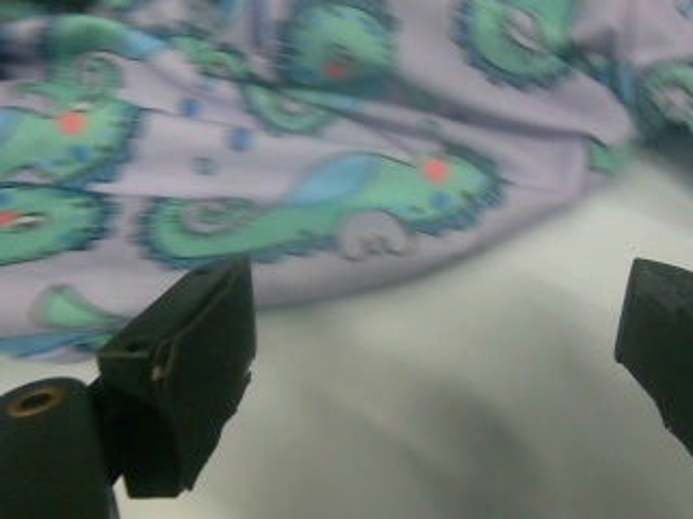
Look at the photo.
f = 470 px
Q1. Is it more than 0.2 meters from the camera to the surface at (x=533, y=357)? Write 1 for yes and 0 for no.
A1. 0

